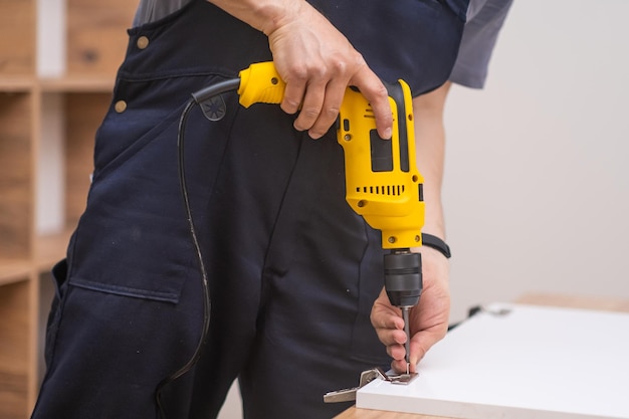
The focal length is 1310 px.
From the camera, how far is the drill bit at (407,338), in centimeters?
155.7
